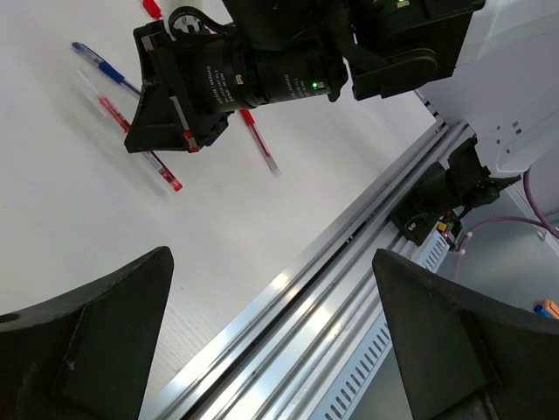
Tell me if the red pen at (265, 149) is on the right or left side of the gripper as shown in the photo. left
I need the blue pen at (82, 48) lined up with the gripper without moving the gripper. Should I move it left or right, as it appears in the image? right
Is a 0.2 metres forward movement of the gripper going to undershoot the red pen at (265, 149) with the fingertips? Yes.
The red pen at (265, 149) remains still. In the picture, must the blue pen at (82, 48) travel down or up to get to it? down
